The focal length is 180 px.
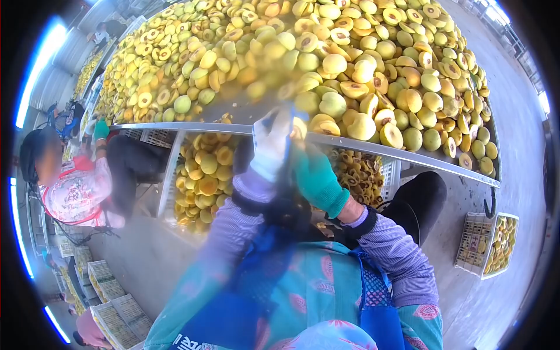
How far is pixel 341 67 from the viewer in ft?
1.186

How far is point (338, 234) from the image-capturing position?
40.0cm

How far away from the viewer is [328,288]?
20.9 cm

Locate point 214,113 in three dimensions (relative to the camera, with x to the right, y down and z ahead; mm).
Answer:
(-207, -182, 472)

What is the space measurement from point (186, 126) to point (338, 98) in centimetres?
39.7

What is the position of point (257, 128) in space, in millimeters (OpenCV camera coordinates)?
(-42, -72, 264)

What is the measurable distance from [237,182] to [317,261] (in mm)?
180

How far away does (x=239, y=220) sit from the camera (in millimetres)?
291

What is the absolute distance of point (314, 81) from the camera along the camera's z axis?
37.5 cm

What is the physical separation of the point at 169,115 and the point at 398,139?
651 millimetres

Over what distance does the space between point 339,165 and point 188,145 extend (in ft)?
1.957

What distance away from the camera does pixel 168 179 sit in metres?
0.632

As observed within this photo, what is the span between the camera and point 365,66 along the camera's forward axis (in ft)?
1.130

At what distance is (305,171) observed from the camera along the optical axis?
25.6 centimetres

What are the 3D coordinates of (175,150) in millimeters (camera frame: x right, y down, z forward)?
(-460, -106, 643)

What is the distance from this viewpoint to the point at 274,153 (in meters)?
0.260
